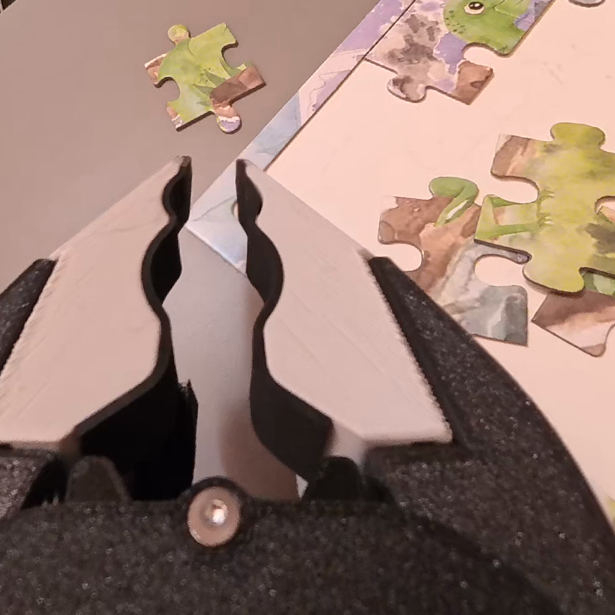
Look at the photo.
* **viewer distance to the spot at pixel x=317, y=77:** 195 millimetres
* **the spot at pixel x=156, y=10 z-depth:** 216 millimetres
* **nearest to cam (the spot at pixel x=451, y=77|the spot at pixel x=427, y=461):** The spot at pixel x=427, y=461
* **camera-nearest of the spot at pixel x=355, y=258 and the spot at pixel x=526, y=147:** The spot at pixel x=355, y=258
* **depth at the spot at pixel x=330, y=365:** 78 millimetres
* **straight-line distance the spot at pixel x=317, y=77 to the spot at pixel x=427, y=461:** 173 millimetres
